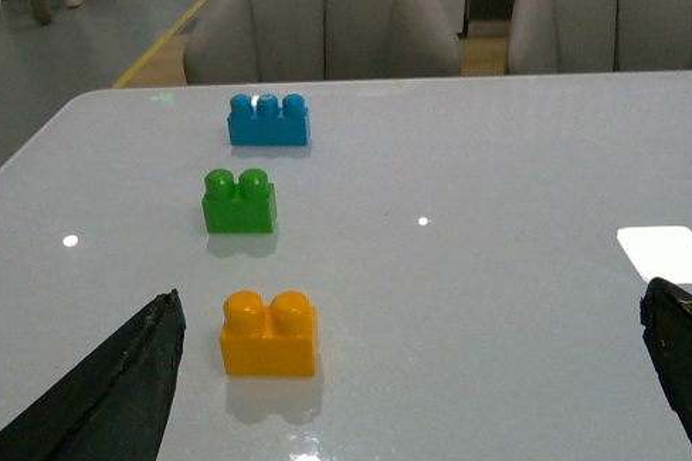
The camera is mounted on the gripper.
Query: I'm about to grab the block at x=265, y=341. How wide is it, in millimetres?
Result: 67 millimetres.
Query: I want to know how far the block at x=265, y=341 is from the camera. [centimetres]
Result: 38.6 centimetres.
